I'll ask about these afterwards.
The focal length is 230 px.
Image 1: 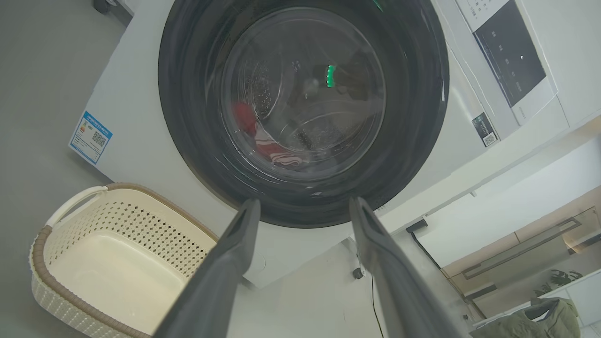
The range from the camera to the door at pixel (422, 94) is 343 millimeters.
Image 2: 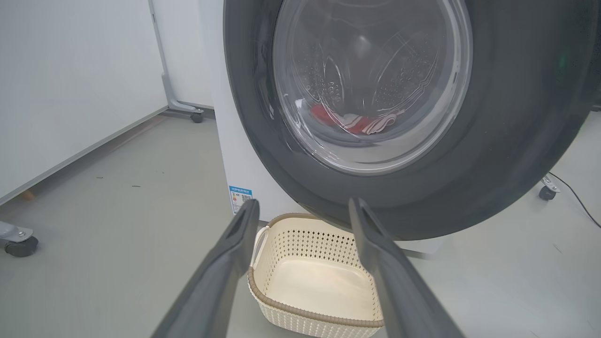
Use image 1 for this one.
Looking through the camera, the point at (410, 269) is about 70 millimeters away.
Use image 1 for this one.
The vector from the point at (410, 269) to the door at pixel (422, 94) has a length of 349 millimeters.
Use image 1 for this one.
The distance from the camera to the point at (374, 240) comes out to 81 millimeters.
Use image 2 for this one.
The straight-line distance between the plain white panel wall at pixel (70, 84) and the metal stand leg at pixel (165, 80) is 450 millimeters.
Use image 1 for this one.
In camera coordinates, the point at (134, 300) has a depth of 451 millimeters.
